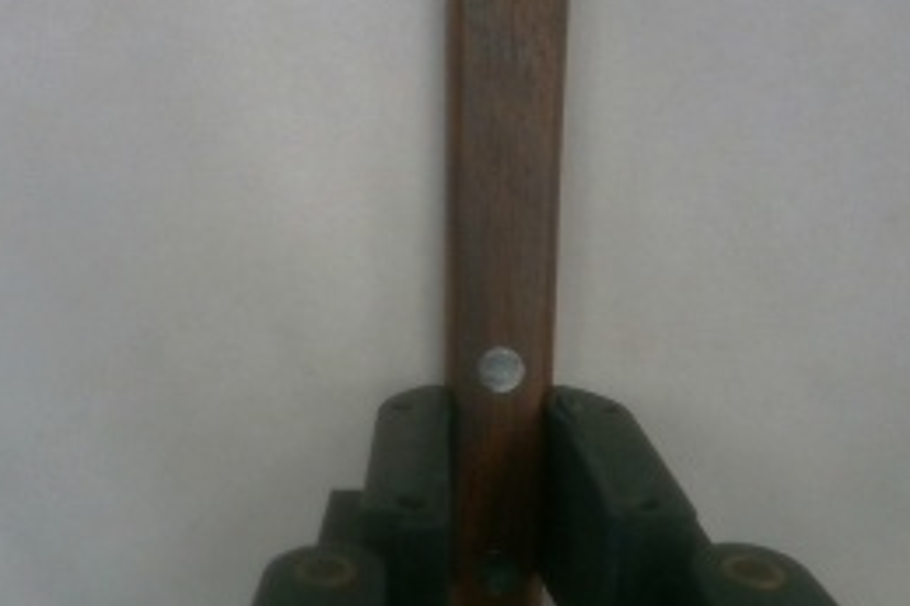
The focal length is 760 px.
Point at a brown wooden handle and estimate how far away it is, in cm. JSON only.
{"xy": [502, 187], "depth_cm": 8.4}
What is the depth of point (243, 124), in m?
0.109
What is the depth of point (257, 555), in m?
0.112
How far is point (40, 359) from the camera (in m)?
0.111
